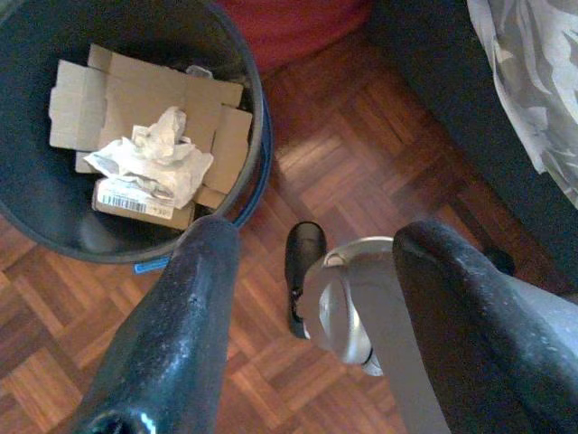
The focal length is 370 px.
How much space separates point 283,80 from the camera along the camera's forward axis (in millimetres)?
632

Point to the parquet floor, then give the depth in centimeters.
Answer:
(361, 135), 63.8 centimeters

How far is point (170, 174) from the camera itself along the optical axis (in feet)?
1.567

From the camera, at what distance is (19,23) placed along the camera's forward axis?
14.30 inches

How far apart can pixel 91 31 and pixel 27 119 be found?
125mm

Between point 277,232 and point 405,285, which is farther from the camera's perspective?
point 277,232

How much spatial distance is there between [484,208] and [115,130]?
60.7 cm

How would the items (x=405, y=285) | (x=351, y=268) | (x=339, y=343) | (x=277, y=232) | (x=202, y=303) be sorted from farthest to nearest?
(x=277, y=232) > (x=339, y=343) > (x=351, y=268) > (x=405, y=285) > (x=202, y=303)

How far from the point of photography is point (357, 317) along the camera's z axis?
0.918 feet

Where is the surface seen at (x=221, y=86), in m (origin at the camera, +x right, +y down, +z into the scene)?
(-0.087, -0.168, 0.467)

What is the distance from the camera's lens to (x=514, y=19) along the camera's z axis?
0.354m

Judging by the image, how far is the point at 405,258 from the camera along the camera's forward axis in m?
0.096

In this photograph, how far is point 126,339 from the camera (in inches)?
2.35

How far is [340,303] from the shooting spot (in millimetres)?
298

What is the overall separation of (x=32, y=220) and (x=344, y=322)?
326 mm

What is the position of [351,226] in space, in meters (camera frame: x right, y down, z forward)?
(0.110, 0.018, 0.643)

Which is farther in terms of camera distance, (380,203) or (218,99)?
(380,203)

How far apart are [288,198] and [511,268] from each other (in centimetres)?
41.4
